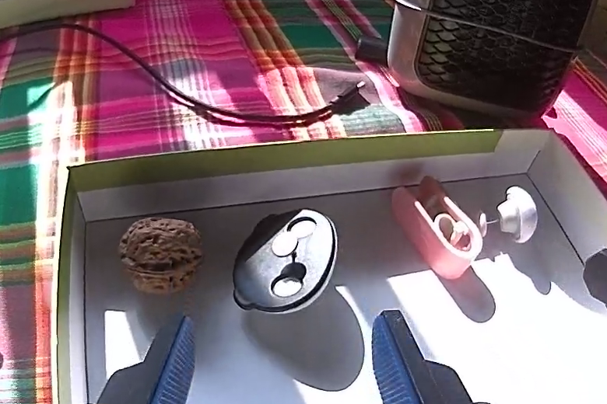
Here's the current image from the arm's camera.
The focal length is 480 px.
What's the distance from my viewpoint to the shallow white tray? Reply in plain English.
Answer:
Around 8.9 inches.
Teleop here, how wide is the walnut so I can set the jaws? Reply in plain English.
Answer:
I'd estimate 1.2 inches.
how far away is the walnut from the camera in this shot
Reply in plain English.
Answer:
6.5 inches, roughly.
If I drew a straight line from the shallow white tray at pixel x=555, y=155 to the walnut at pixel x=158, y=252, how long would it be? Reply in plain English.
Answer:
That's roughly 8.0 inches.
